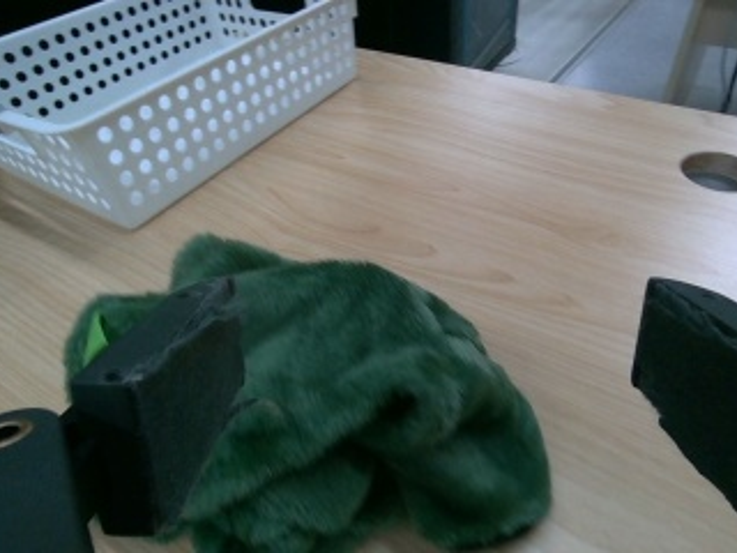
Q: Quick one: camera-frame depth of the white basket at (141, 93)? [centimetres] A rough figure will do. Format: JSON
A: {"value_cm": 32}
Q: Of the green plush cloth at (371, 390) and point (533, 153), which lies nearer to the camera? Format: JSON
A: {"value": "green plush cloth at (371, 390)"}
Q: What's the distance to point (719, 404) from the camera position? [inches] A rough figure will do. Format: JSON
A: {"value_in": 3}
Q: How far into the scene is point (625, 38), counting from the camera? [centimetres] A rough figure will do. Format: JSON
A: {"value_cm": 209}
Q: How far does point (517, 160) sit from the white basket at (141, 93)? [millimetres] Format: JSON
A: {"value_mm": 255}
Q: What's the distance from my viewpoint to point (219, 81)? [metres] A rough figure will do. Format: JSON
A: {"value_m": 0.36}
